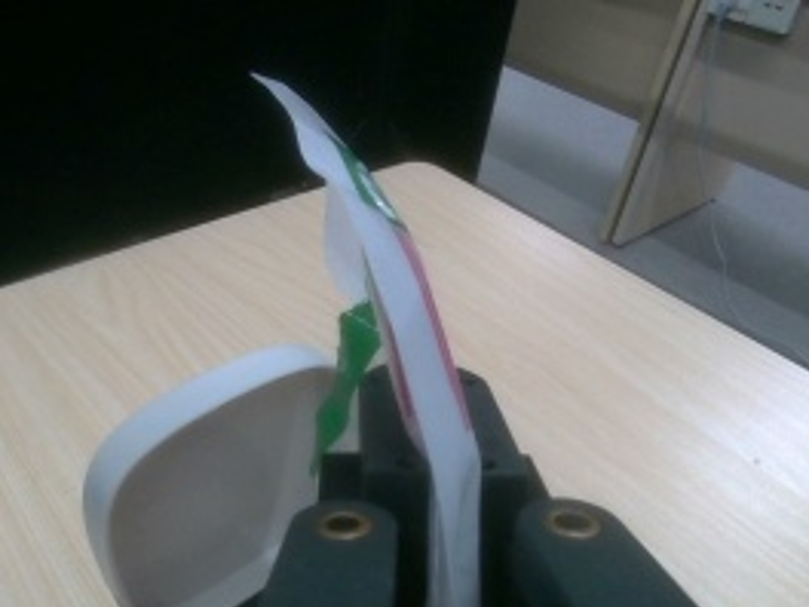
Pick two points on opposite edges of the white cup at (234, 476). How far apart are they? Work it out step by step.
True size: about 6.0 cm
Edges: (101, 565), (313, 424)
Size in pixels = sqrt((313 - 101)^2 + (565 - 424)^2) = 255 px
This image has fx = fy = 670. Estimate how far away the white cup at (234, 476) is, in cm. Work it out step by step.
Distance from the camera = focal length * true size / size in pixels = 670 * 6.0 / 255 = 15.8 cm
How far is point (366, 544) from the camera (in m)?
0.068
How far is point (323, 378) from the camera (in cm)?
16.3
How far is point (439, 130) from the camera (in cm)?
140.8
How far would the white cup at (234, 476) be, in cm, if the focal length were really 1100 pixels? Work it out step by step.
Distance from the camera = focal length * true size / size in pixels = 1100 * 6.0 / 255 = 25.9 cm
